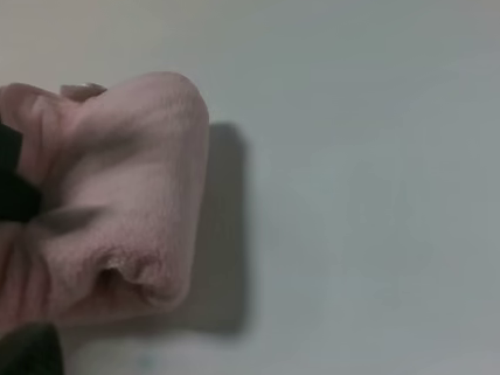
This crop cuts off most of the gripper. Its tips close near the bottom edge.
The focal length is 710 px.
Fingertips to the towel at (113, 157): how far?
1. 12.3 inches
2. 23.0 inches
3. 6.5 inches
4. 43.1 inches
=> 1
